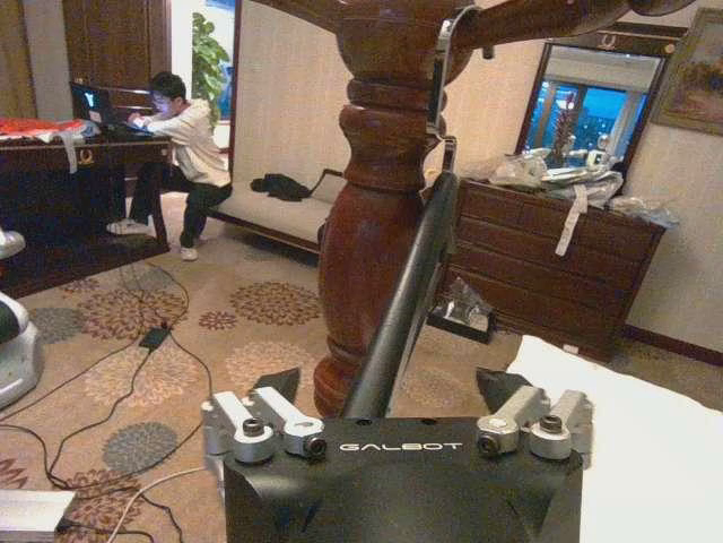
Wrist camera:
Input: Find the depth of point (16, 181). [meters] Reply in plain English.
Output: Looks like 2.4 m.
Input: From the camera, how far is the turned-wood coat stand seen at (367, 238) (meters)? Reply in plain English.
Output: Depth: 0.3 m.
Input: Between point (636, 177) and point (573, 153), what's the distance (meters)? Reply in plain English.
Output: I get 0.4 m.
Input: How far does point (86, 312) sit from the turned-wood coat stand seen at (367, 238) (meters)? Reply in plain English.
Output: ~2.5 m
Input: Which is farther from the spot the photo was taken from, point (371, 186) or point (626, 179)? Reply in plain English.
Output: Farther: point (626, 179)
